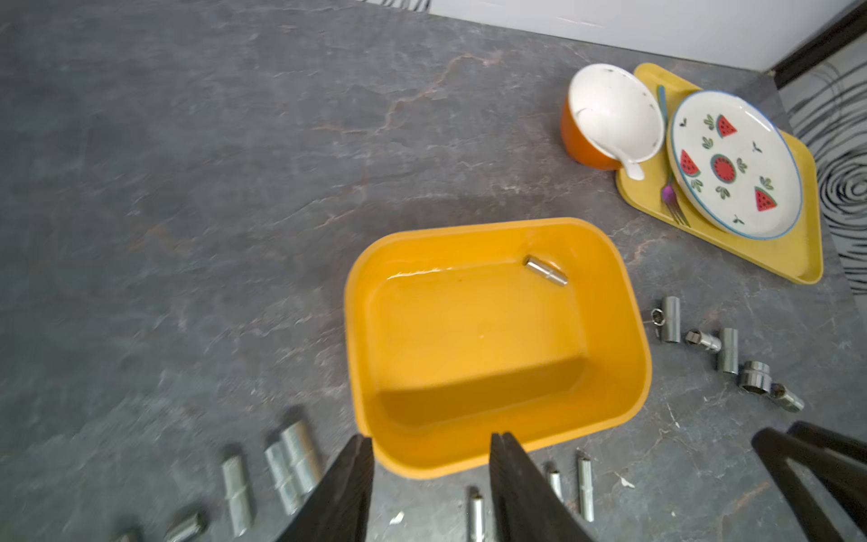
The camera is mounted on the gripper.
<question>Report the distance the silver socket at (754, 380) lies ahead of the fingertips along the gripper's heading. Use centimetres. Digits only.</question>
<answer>18.4</answer>
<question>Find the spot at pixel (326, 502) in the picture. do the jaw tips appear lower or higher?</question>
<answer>higher</answer>
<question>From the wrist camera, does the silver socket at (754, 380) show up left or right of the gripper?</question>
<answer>right</answer>
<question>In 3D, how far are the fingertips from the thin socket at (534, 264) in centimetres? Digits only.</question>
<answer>25.3</answer>
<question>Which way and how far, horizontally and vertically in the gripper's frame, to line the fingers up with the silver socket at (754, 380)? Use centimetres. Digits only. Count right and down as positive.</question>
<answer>[35.6, 16.0]</answer>
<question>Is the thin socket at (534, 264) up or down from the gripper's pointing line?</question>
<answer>down</answer>
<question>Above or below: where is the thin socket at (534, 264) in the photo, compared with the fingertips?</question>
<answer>above</answer>
